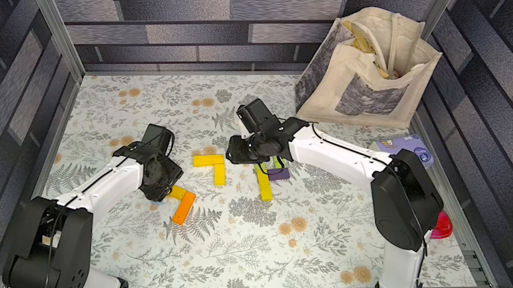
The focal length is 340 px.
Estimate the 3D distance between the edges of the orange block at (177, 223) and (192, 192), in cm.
8.8
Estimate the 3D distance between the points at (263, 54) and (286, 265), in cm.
70.1
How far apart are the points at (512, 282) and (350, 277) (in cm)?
38.0
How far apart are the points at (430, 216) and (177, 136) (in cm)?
72.4
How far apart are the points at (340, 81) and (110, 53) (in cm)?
78.9
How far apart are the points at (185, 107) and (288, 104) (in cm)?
34.7
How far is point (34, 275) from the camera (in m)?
0.441
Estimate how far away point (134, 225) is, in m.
0.887
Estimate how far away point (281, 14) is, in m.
1.094
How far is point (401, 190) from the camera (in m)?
0.492
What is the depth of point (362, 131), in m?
1.078
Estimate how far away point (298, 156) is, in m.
0.642
